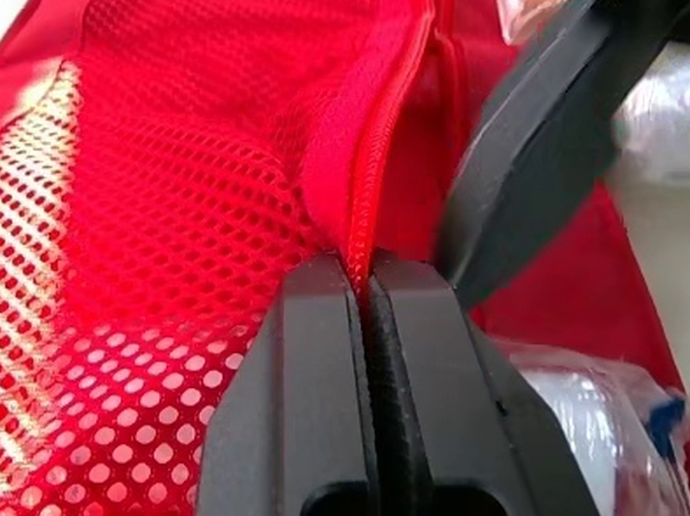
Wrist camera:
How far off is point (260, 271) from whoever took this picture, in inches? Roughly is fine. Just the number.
5
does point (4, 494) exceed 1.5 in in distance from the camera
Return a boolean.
true
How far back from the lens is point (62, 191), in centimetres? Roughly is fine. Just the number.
14
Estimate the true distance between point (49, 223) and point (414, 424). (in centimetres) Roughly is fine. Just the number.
10
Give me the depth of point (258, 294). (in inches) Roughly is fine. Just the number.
4
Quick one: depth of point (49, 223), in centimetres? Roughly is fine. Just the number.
13
